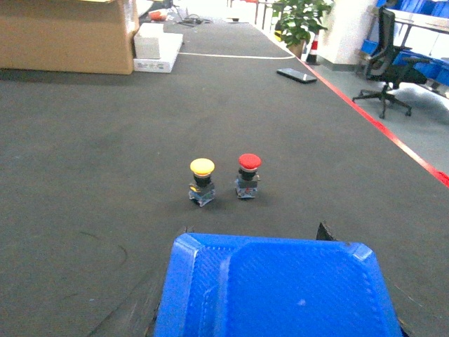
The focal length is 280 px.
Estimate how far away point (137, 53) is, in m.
1.04
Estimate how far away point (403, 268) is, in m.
0.42
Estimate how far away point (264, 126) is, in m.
0.78
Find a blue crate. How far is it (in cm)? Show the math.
Position in the image: (231, 286)
Edge pixels: (164, 285), (384, 285)
Size in the image = 384 − 164 = 220 px
True size ≈ 5.3 cm
Distance = focal length × true size ÷ size in the image = 280 × 5.3 ÷ 220 = 6.7 cm
